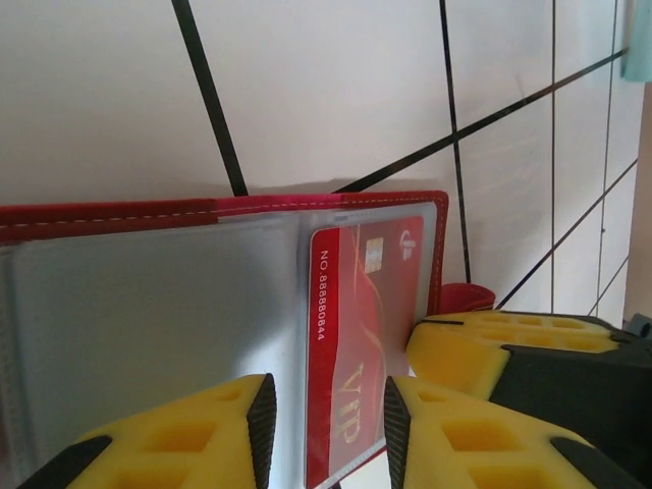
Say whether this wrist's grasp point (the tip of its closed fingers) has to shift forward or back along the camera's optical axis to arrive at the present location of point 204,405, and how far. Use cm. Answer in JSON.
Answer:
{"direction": "back", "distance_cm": 2.0}

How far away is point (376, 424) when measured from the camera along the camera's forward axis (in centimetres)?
14.6

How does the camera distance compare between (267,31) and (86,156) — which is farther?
(267,31)

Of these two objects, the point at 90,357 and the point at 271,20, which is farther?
the point at 271,20

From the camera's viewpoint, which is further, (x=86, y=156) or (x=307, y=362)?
(x=307, y=362)

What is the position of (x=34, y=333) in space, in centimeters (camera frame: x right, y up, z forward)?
(-5.2, -1.5, 7.1)

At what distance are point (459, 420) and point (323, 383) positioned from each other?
0.060 m

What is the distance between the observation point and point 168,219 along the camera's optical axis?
8.8 cm

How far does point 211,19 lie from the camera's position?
0.298 feet

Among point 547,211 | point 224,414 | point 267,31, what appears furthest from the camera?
point 547,211

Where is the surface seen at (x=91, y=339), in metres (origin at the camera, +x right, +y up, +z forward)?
(-0.046, -0.018, 0.079)

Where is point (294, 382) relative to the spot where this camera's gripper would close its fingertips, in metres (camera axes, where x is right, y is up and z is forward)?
(-0.010, -0.005, 0.022)

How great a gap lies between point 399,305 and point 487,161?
3.40 inches

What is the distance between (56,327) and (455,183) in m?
0.148

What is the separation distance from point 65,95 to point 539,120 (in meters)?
0.217

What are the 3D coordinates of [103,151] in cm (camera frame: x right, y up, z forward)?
(-4.5, 1.9, 8.1)

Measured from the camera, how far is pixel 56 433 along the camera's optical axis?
75 mm

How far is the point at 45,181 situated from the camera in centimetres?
7.5

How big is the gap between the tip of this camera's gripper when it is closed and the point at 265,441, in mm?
18

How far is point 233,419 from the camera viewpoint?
0.226 feet

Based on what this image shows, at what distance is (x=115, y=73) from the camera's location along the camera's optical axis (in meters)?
0.080

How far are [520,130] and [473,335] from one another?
0.393 ft

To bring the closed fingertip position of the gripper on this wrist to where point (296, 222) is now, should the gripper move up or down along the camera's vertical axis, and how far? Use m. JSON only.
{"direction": "up", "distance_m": 0.041}

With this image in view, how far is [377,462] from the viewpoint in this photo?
0.540ft

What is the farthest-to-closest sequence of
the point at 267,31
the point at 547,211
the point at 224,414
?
the point at 547,211, the point at 267,31, the point at 224,414

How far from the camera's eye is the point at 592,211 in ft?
0.987

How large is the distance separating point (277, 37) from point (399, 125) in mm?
54
